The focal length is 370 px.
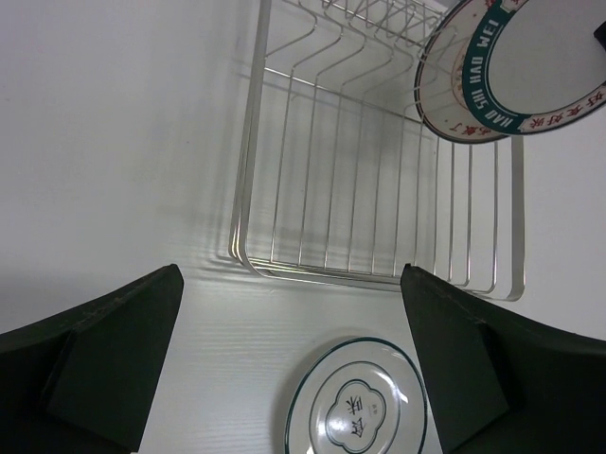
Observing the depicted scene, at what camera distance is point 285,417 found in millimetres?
362

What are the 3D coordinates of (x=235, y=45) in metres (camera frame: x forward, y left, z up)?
(0.383, 0.074, 0.189)

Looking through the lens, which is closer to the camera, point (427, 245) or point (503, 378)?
point (503, 378)

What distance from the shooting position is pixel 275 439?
0.36 metres

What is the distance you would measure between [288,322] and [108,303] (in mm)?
286

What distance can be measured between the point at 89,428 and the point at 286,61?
39.9cm

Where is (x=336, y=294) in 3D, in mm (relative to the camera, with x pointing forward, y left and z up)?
(404, -33, -73)

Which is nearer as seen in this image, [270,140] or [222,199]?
[222,199]

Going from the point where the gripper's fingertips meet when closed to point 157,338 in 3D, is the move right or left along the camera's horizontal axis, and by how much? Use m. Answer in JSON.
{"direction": "left", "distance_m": 0.043}

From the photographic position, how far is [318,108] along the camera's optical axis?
420 millimetres

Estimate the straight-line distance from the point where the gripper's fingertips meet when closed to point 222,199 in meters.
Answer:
0.23

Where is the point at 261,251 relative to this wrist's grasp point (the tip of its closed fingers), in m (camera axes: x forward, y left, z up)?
(0.222, 0.038, -0.005)

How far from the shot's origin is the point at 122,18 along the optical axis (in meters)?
0.34

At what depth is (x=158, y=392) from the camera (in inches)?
12.44

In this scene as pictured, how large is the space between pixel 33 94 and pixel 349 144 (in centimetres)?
30.5

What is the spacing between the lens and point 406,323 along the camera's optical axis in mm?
442

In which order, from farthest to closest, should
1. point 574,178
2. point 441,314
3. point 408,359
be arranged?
1. point 574,178
2. point 408,359
3. point 441,314

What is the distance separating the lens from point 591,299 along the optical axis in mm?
622

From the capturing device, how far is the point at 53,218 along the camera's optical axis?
0.30 meters

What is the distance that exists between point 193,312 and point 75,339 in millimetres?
268

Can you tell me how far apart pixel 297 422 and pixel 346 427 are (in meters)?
0.06

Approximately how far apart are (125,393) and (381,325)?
1.173 ft

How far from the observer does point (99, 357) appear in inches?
3.50

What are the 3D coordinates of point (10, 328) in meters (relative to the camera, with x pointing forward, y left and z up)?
(0.277, 0.223, -0.076)

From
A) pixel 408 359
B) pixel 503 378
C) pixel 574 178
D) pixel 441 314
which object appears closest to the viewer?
pixel 503 378

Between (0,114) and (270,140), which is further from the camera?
(270,140)

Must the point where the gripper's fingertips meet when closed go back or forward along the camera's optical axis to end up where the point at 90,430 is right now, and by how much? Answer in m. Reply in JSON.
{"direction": "back", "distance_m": 0.064}
